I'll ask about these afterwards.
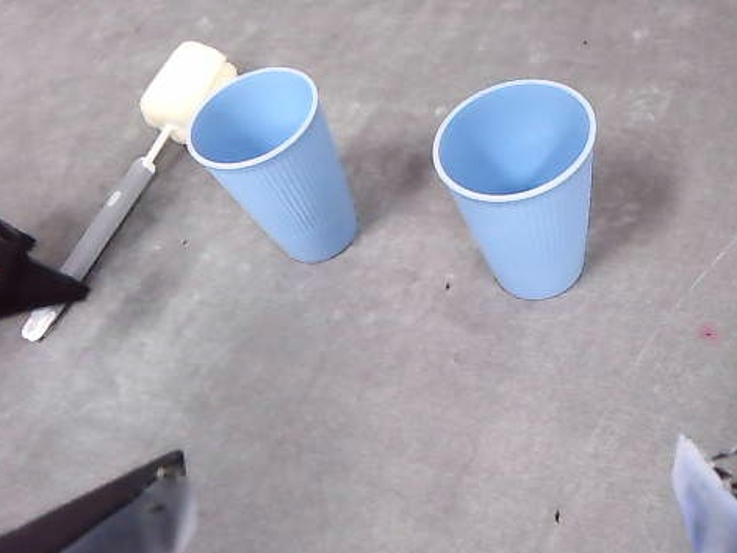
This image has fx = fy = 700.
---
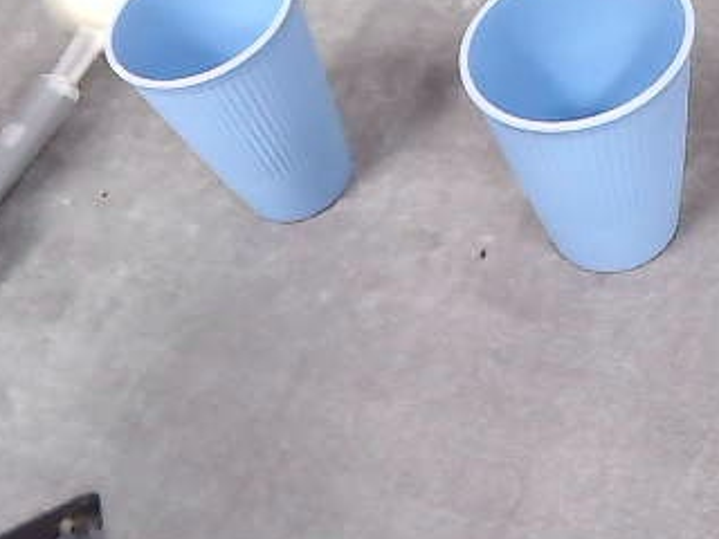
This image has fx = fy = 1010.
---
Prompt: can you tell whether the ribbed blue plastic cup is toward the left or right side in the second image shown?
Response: Right

